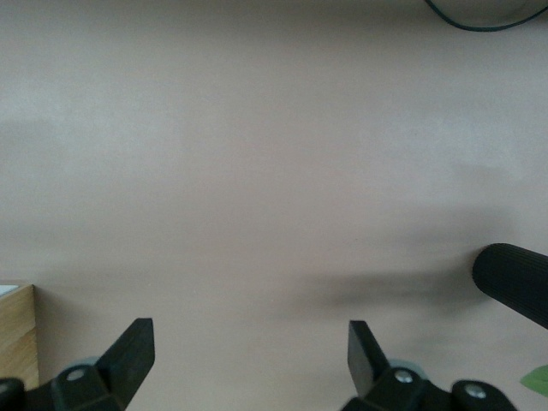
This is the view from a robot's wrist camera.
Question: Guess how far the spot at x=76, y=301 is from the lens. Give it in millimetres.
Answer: 562 millimetres

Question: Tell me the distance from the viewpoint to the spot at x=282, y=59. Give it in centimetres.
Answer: 52.8 centimetres

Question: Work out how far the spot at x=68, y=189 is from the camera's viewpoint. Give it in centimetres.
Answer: 53.8 centimetres

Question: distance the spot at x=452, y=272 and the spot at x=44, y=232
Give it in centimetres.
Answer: 70.2 centimetres

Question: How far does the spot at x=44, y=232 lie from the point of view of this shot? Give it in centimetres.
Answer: 54.5 centimetres

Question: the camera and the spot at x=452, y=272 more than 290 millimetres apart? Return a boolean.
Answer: true

